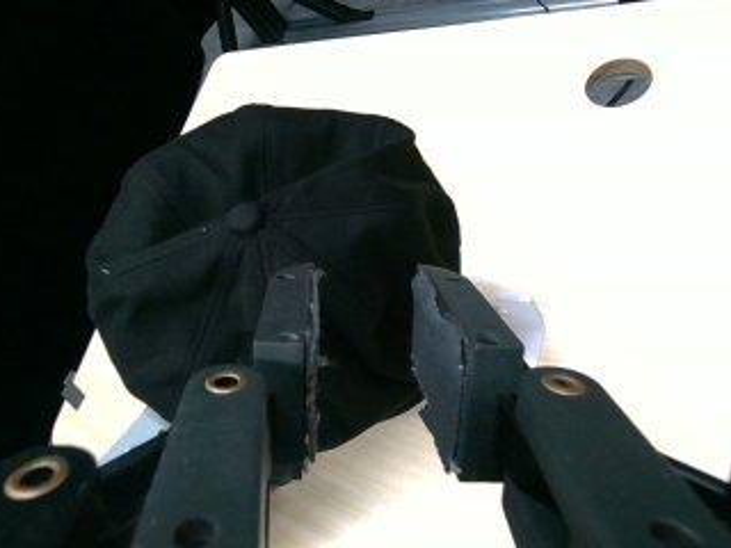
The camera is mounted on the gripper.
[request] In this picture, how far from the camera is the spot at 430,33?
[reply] Approximately 56 cm.
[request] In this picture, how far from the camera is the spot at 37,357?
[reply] Approximately 116 cm.
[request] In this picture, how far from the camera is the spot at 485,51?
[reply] Approximately 52 cm.
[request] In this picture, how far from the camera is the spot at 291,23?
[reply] Approximately 170 cm.
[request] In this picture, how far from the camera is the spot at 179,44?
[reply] Approximately 137 cm.
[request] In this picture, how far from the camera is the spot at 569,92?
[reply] Approximately 46 cm.
